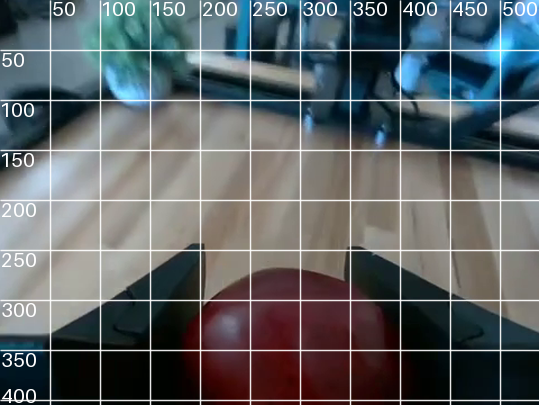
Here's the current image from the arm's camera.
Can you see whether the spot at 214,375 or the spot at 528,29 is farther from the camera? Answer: spot at 528,29
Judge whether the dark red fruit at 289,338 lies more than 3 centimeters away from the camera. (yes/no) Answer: Yes.
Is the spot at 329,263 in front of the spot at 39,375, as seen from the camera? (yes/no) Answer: No.
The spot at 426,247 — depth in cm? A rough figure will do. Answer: 39
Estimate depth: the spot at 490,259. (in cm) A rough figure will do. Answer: 39
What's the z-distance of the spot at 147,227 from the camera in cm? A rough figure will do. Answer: 36
